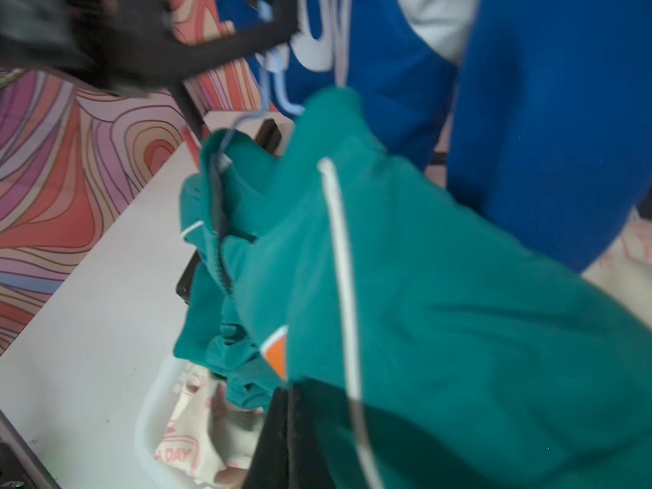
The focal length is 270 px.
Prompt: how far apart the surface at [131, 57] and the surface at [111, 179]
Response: ~652 millimeters

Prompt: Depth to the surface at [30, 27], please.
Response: ~69 millimeters

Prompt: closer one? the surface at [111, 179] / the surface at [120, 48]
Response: the surface at [120, 48]

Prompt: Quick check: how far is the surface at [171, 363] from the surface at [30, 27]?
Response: ~252 millimeters

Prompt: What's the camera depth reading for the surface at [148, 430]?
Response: ~211 millimeters

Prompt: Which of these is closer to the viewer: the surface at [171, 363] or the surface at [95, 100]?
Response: the surface at [171, 363]

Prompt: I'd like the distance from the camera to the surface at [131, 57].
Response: ~94 millimeters

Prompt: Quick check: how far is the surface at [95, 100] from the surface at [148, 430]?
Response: ~636 millimeters

